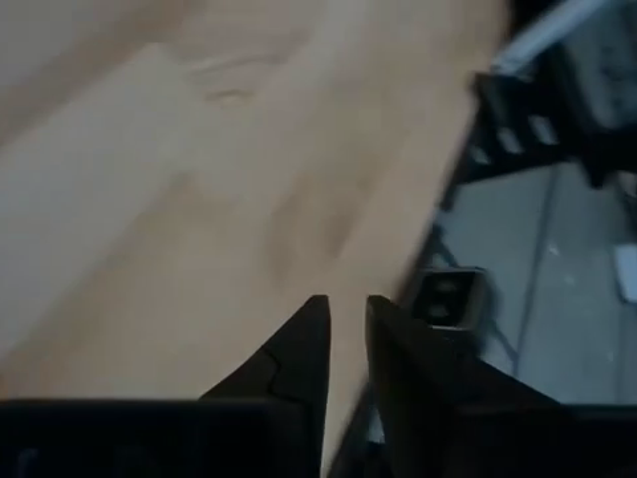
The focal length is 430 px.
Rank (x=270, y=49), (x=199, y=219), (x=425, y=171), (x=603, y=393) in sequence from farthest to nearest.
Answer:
1. (x=603, y=393)
2. (x=425, y=171)
3. (x=270, y=49)
4. (x=199, y=219)

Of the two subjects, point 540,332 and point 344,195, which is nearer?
point 344,195

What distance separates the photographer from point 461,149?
38.2cm

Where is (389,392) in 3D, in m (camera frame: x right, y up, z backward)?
(0.014, -0.029, -0.082)

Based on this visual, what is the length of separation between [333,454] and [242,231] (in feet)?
0.42

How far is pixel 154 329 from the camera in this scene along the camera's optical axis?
17.5cm

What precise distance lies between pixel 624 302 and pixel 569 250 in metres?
1.12

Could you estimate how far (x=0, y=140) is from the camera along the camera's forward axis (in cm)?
14.5

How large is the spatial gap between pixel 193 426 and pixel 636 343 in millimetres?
4715

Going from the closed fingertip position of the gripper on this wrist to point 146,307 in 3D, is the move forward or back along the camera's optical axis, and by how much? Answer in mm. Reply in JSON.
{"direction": "forward", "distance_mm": 65}

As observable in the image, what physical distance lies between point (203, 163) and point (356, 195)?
10.8 centimetres

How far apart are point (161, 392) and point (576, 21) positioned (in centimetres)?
53.8

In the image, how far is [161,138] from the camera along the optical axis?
18.7 cm

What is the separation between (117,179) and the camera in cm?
17.2

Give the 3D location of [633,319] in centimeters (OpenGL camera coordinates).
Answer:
(277.4, -70.8, -381.2)

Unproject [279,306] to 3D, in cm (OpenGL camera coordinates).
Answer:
(-2.0, -3.5, -22.2)

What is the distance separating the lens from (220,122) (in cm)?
21.0

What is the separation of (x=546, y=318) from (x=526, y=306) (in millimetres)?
284

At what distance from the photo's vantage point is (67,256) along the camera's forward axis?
0.510 feet

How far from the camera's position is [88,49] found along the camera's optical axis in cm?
16.9

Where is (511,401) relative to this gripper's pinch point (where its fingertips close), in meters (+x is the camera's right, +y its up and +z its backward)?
(0.018, -0.001, 0.053)

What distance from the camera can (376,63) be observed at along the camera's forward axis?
30.8cm

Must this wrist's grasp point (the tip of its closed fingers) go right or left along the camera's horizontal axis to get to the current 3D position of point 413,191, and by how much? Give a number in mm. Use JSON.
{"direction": "right", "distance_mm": 63}

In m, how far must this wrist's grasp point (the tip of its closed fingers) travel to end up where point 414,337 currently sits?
0.03

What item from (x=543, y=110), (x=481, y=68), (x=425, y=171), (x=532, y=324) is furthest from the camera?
(x=532, y=324)

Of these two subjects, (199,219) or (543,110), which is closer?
(199,219)

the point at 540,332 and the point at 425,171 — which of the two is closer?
the point at 425,171
